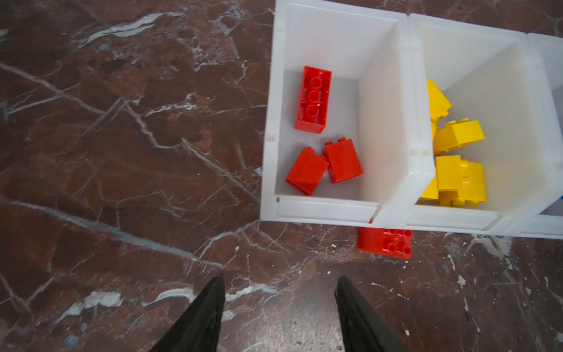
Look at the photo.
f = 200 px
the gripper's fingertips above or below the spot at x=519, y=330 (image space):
above
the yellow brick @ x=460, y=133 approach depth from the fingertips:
5.1 inches
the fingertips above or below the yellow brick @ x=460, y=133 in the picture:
below
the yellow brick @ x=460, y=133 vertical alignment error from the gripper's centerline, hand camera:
1.3 inches up
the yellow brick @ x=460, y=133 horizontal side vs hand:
right
